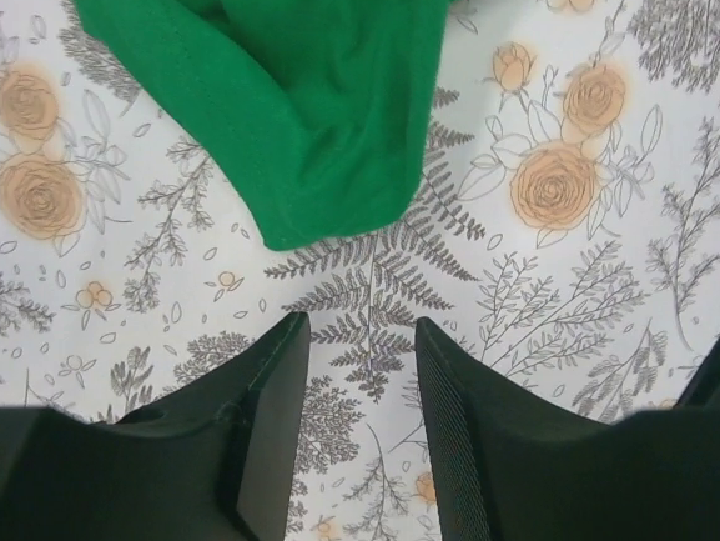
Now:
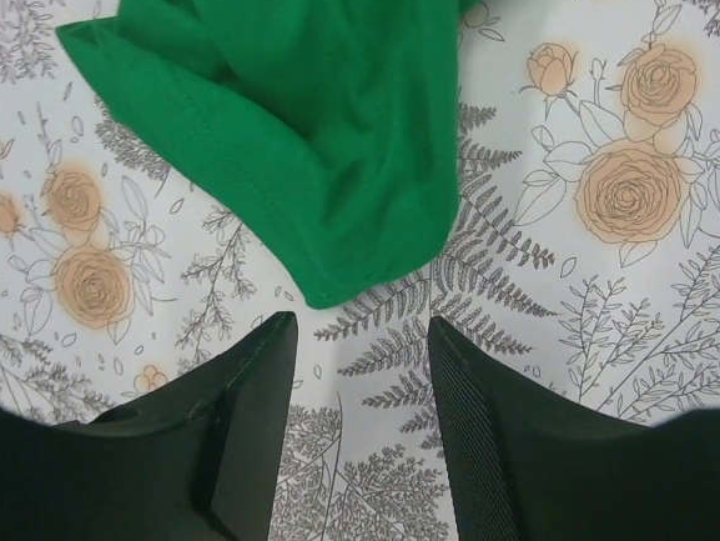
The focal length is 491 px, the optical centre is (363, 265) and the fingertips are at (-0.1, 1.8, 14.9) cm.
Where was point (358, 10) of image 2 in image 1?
out of view
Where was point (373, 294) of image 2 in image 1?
[325, 242]
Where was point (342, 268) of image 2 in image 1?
[308, 221]
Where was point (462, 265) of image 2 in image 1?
[406, 227]
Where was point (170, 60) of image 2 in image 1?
out of view
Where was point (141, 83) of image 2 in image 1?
[129, 5]
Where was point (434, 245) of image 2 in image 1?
[393, 213]
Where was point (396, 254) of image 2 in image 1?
[357, 215]
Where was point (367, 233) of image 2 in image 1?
[335, 193]
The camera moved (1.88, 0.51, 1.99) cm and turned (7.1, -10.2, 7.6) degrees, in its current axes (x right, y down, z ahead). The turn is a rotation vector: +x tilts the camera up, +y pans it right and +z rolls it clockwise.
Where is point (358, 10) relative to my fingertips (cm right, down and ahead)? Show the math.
In image 1: out of view, so can't triangulate
Depth ≈ 17.3 cm
Right of the camera = (x − centre x) × depth / focal length = (358 − 363) × 17.3 / 491 = -0.2 cm
Down from the camera = (y − centre y) × depth / focal length = (10 − 265) × 17.3 / 491 = -9.0 cm
Offset = (right, down, depth) − fingertips = (-0.2, -9.0, 17.3) − (-0.1, 1.8, 14.9) = (-0.1, -10.8, 2.4) cm
Would closing now pinch that exact spot? no
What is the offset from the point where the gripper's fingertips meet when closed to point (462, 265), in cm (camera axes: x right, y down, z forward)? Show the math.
In image 1: (406, 227)
Lens distortion: small
Corrected for the turn = (406, 227) rotated by (-7.1, 10.2, -7.6) degrees = (495, 276)
Shift in x = 495 − 462 = 33 px
Pixels from centre = 495 − 363 = 132 px
Depth = (focal length × move right − pixels from centre × move ahead) / shift = (491 × 1.88 − 132 × 1.99) / 33 = (923.08 − 262.68) / 33 = 660.4 / 33 = 20.0 cm
Right of the camera = (x − centre x) × depth / focal length = (462 − 363) × 20.0 / 491 = 4.0 cm
Down from the camera = (y − centre y) × depth / focal length = (265 − 265) × 20.0 / 491 = 0.0 cm
Offset = (right, down, depth) − fingertips = (4.0, 0.0, 20.0) − (-0.1, 1.8, 14.9) = (4.1, -1.8, 5.1) cm
Would closing now pinch that exact spot? no
